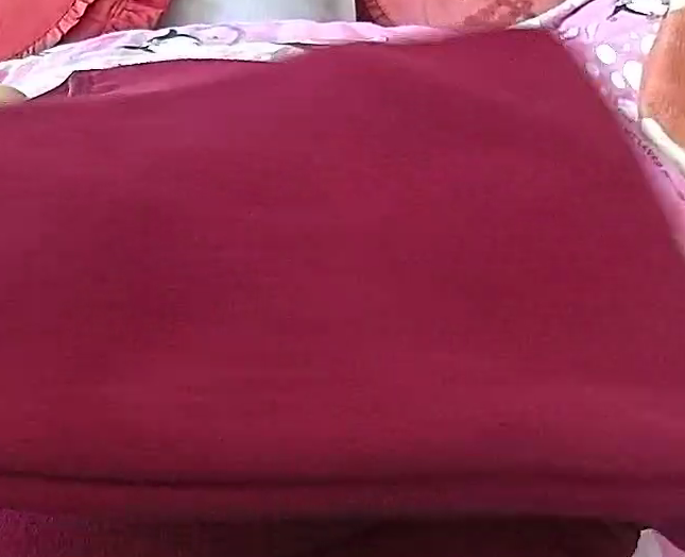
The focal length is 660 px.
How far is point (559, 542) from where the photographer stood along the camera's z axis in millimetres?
120

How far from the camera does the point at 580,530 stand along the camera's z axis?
0.122 metres

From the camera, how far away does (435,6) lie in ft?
2.459

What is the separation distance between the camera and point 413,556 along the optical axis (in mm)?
117

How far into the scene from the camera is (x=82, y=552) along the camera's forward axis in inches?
4.33

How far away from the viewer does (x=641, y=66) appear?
389 millimetres

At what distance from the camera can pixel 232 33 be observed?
0.371 meters

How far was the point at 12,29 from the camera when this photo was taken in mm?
600
